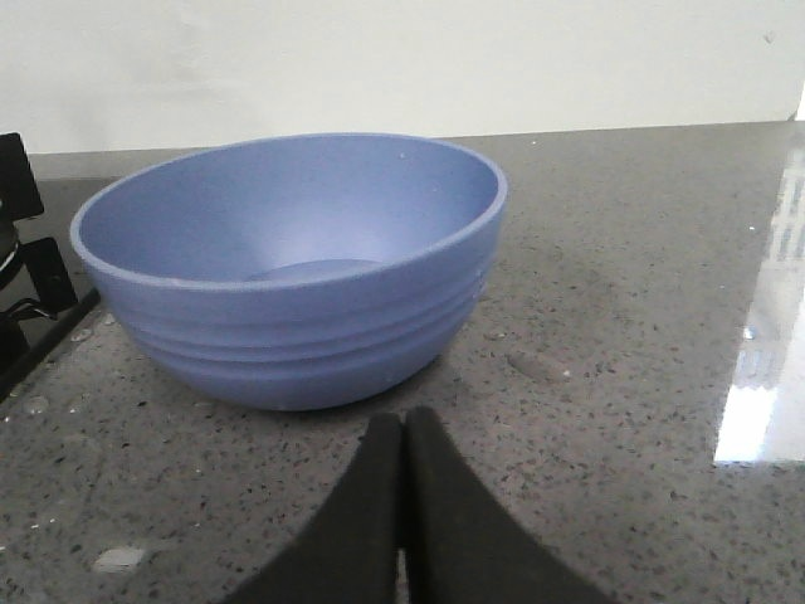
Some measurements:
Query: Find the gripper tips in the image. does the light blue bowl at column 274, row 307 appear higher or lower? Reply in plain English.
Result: In the image, the light blue bowl at column 274, row 307 appears higher than the gripper tips.
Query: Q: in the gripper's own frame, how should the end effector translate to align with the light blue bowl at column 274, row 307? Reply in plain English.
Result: You'd go 3.4cm left and 1.0cm up.
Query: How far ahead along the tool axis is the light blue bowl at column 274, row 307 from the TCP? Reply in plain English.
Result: Estimated 5.0cm.
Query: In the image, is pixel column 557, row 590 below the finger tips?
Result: Yes.
